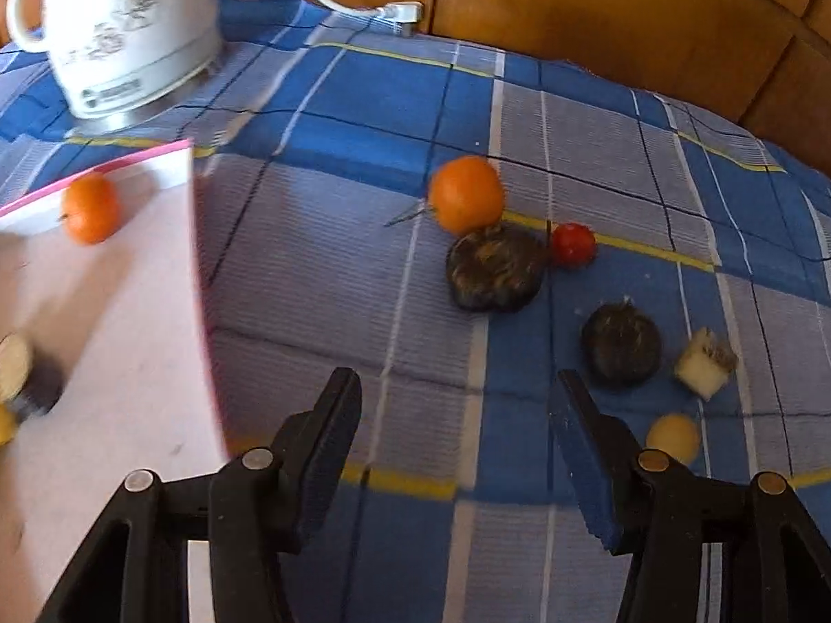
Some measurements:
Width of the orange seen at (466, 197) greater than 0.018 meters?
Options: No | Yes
Yes
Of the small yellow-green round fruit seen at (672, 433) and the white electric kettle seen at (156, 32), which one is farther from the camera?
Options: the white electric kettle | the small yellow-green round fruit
the white electric kettle
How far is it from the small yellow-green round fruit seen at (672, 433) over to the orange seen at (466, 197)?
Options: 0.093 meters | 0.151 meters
0.151 meters
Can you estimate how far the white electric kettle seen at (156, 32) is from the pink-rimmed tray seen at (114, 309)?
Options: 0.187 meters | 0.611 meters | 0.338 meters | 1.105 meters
0.187 meters
